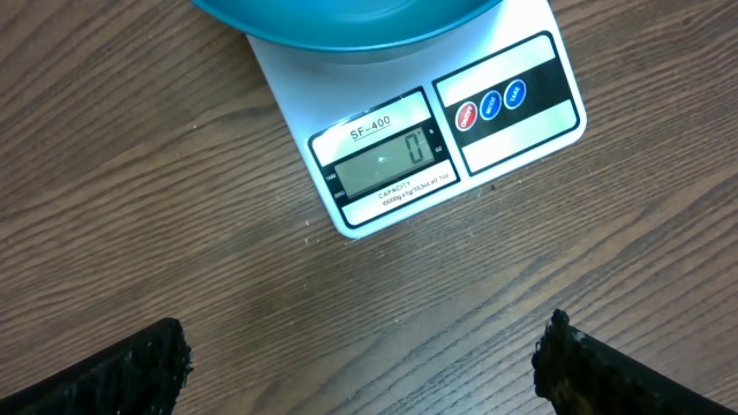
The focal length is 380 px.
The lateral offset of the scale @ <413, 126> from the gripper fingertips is 2.4 centimetres right.
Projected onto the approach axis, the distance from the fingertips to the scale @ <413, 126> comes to 13.0 centimetres.
